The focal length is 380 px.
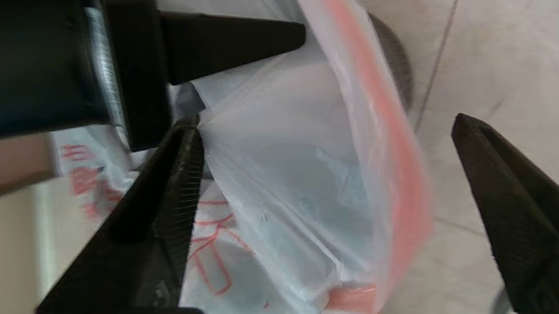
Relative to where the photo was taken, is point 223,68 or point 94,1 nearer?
point 94,1

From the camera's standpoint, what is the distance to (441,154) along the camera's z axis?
1.381 ft

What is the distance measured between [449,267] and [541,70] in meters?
0.25

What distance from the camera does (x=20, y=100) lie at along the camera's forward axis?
0.439ft

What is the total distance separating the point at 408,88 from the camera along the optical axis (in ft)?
1.35

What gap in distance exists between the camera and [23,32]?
0.423 feet

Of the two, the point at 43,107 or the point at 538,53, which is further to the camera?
the point at 538,53

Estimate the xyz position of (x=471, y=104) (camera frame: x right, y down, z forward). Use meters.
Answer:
(0.204, -0.056, 0.388)

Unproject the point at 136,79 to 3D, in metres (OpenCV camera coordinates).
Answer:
(-0.046, -0.025, 0.125)

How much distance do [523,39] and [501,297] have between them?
0.30 metres

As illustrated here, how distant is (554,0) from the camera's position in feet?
1.05

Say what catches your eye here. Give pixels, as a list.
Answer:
- bin (395,64)

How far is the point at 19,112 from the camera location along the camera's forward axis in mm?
136

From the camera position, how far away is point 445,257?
45.7 cm

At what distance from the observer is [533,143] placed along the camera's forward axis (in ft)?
1.23

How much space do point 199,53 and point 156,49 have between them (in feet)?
0.07

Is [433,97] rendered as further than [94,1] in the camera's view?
Yes

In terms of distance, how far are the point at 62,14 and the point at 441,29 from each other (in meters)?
0.35
